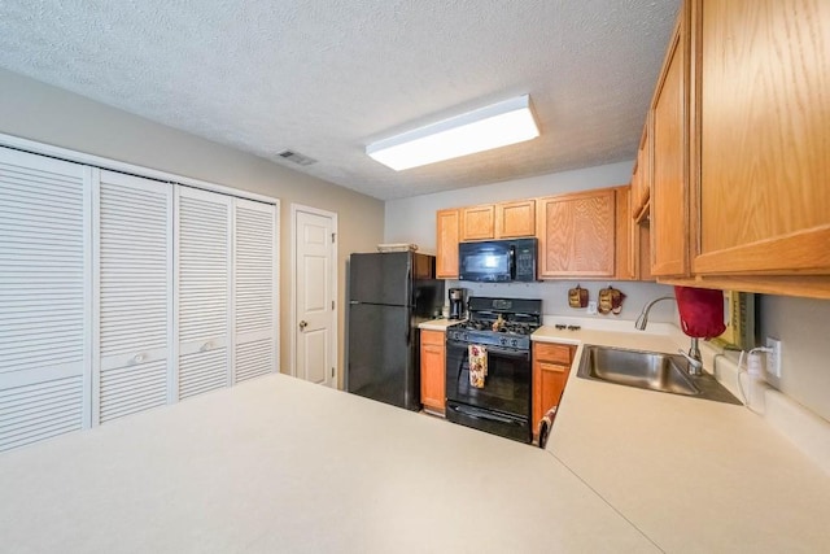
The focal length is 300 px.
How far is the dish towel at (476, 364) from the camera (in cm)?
260.7
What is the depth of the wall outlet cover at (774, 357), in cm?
107.3
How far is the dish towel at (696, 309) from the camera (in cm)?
137.2
